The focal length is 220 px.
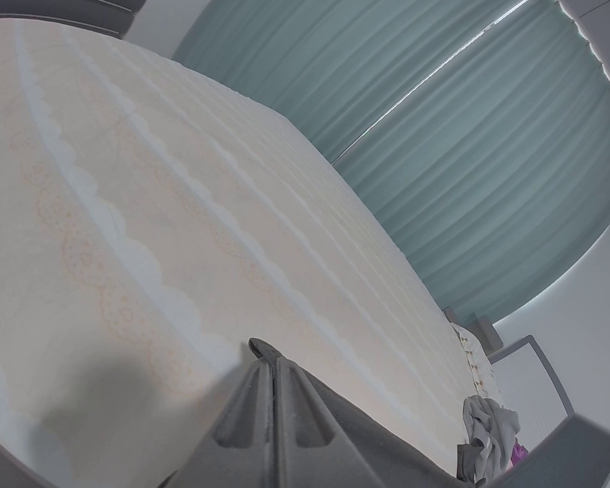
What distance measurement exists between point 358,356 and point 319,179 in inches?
17.69

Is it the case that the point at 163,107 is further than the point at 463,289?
No

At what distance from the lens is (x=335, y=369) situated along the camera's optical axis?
0.145m

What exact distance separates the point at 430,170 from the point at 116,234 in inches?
59.25

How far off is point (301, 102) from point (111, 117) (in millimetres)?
1439

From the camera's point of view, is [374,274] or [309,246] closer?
[309,246]

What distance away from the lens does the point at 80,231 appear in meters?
0.066

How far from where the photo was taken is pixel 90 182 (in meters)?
0.081

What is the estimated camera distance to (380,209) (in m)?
1.389

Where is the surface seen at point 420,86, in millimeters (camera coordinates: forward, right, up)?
(1075, 712, 927)

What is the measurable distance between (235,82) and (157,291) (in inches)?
71.09

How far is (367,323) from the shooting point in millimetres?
236

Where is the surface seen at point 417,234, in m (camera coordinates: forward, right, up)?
(1.378, 0.741, 0.063)

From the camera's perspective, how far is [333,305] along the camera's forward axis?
0.652 feet

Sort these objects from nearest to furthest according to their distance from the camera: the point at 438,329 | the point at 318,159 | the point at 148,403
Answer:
1. the point at 148,403
2. the point at 438,329
3. the point at 318,159

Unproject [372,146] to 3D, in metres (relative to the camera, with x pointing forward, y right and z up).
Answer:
(1.276, 0.427, 0.596)

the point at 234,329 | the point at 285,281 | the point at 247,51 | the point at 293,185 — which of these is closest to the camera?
the point at 234,329

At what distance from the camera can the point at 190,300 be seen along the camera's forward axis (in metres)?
0.095

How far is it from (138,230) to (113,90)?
17.8 centimetres

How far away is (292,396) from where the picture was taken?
0.065m

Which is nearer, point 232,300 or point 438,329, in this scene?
point 232,300

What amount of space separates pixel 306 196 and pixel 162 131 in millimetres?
228

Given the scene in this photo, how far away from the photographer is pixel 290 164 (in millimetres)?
417
